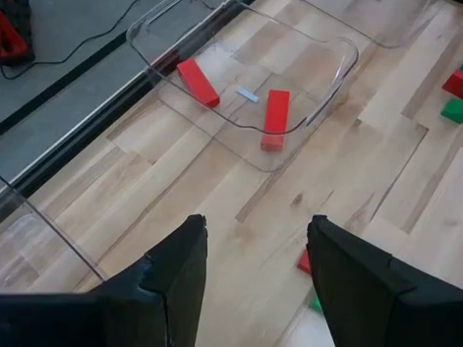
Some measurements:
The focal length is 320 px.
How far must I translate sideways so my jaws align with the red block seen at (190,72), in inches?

2.7 inches to the left, roughly.

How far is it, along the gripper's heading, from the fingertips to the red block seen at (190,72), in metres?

Around 0.400 metres forward.

